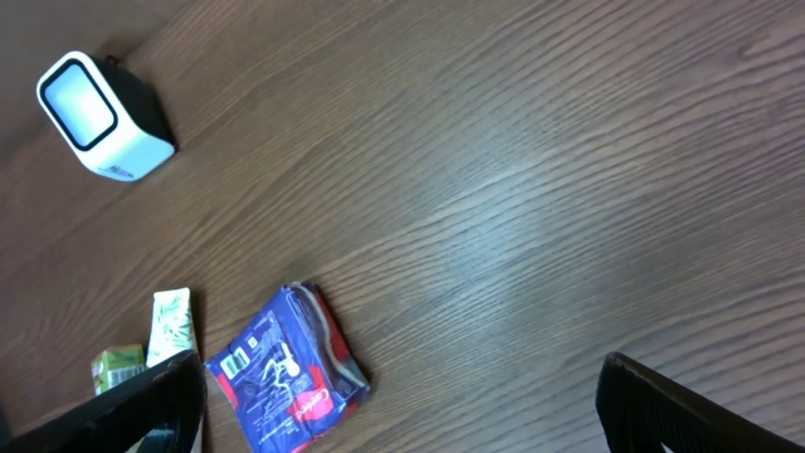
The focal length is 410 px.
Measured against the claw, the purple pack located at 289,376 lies left.
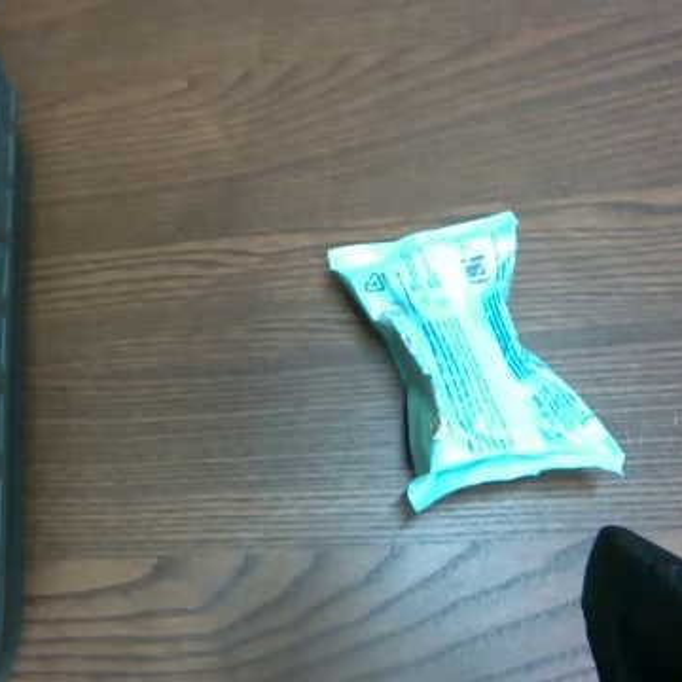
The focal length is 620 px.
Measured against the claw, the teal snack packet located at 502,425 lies right.
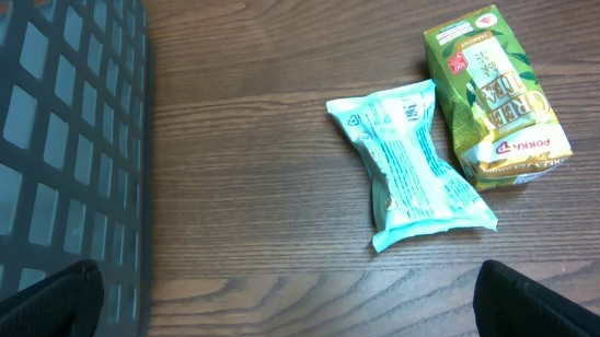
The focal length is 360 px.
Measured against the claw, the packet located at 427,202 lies right.
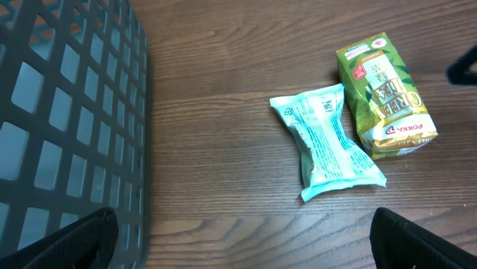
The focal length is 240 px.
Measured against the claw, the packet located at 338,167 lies right.
